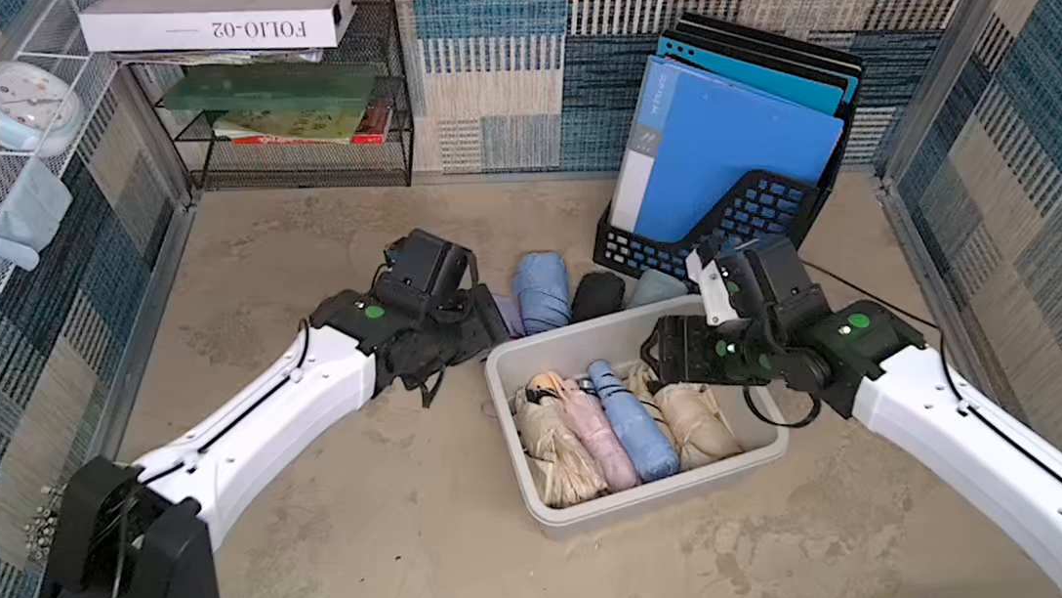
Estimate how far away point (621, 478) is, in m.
0.842
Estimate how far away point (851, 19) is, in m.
1.059
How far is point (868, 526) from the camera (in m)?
0.871
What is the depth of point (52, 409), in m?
0.913
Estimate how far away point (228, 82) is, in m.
0.997
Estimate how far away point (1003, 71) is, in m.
0.989
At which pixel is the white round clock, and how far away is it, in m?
(35, 107), 0.770 m
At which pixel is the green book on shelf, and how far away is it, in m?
(197, 87), 0.994 m
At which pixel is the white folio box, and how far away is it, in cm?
(144, 14), 81.2 cm
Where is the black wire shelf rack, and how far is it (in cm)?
(336, 116), 103.8 cm
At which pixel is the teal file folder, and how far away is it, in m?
(824, 88), 0.893 m
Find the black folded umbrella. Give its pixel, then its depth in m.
(598, 292), 1.063 m
